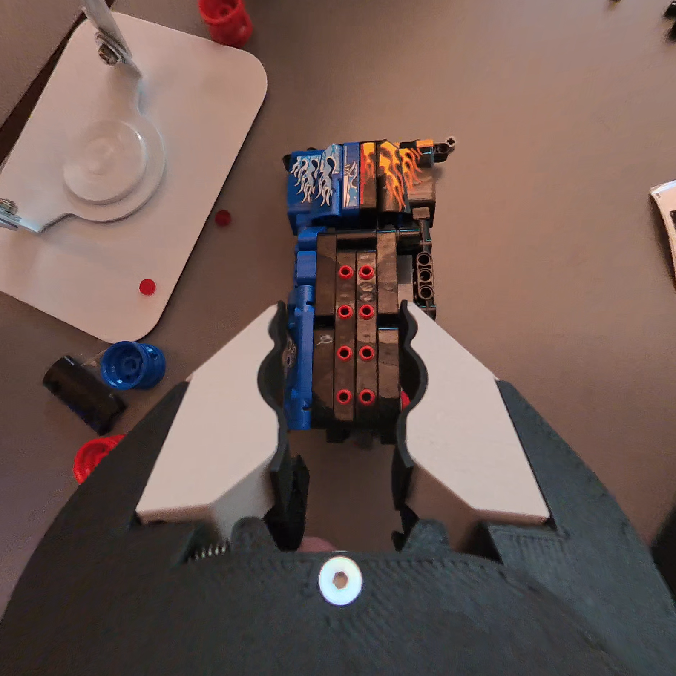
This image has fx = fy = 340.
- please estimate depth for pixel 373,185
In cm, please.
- approx. 15.9 centimeters
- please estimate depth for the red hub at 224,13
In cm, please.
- approx. 24.9 centimeters
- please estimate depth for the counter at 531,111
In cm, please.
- approx. 21.9 centimeters
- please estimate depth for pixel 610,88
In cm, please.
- approx. 21.4 centimeters
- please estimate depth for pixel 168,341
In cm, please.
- approx. 23.4 centimeters
